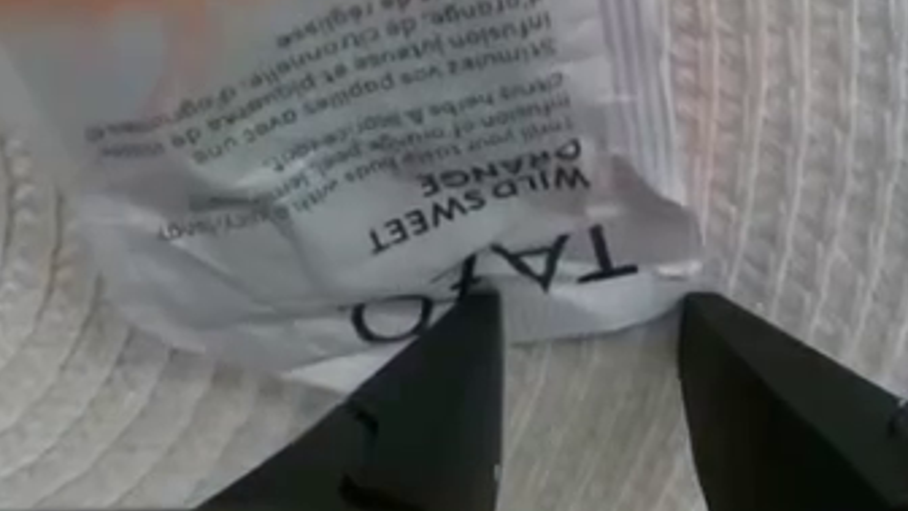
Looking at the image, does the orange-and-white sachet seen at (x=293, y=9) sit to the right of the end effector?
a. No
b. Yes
a

